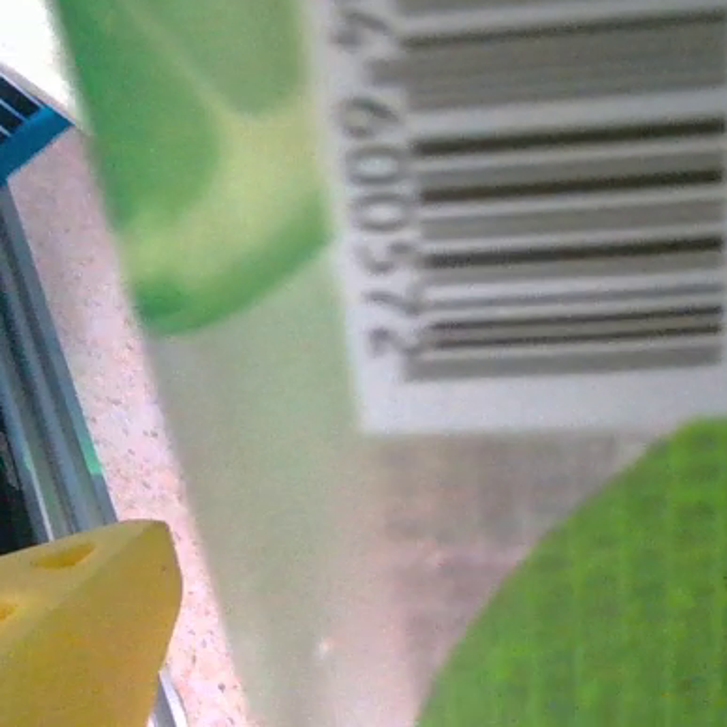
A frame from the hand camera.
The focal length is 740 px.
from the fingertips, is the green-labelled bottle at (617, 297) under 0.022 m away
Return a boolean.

false

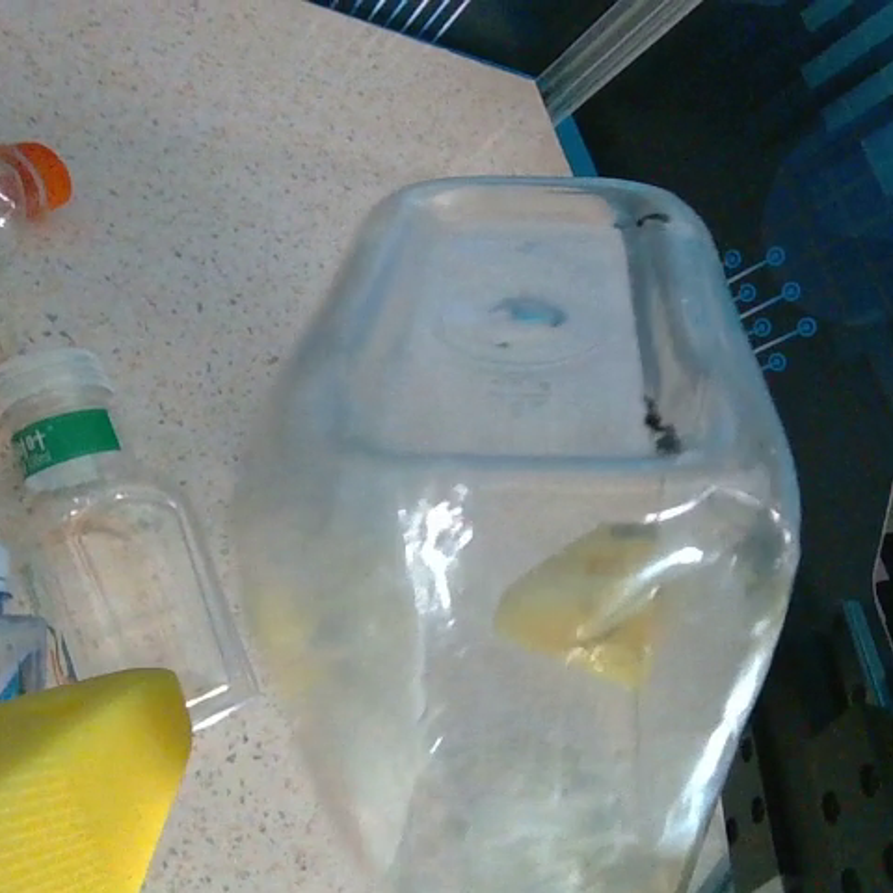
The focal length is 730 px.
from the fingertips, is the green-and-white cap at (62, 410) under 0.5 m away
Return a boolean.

true

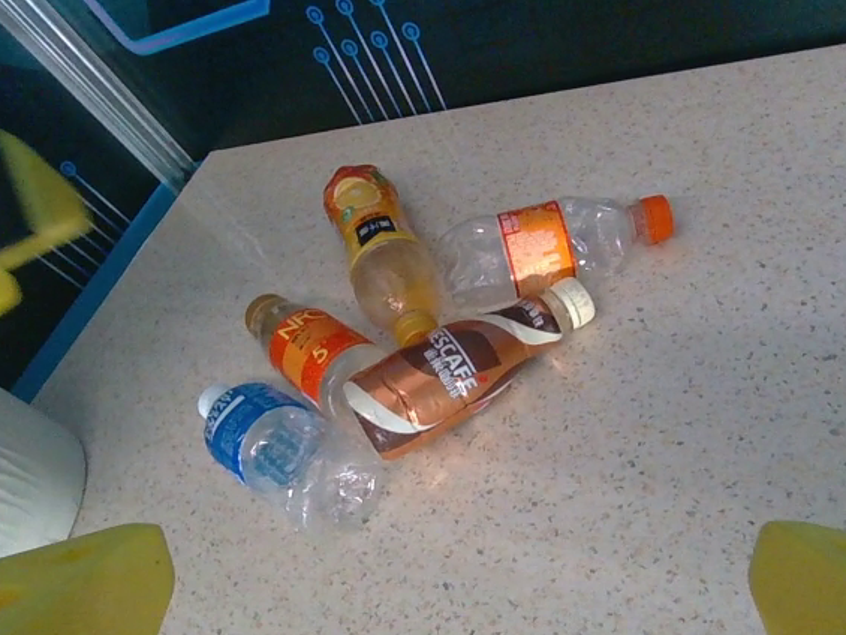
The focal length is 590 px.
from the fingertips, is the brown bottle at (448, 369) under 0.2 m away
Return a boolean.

false

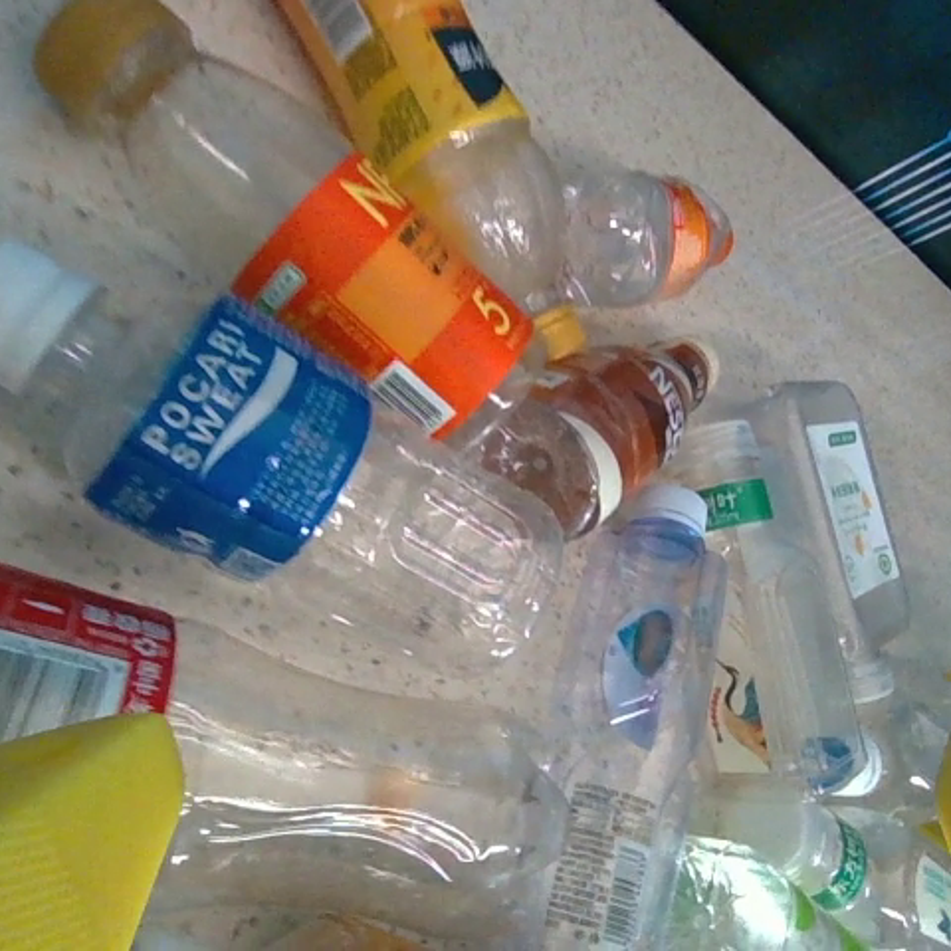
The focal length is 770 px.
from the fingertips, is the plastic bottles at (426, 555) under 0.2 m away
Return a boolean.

true

